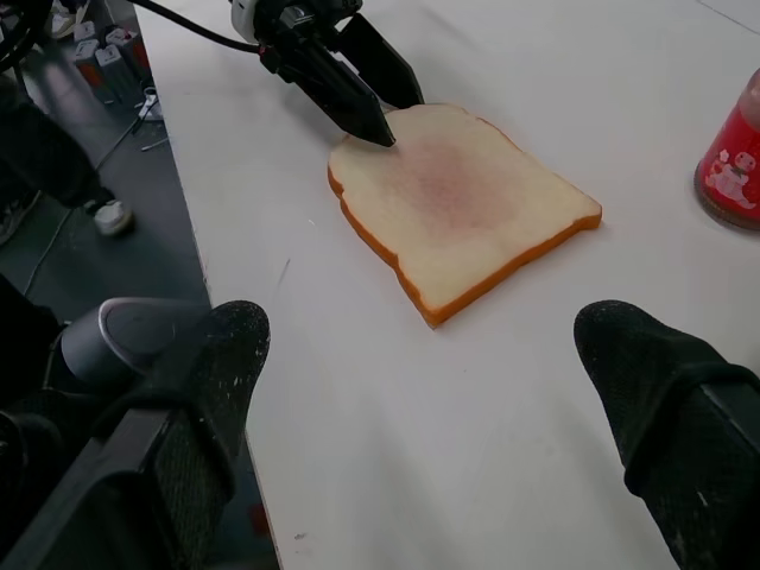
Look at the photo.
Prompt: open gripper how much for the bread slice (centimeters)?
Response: Approximately 10.0 centimetres.

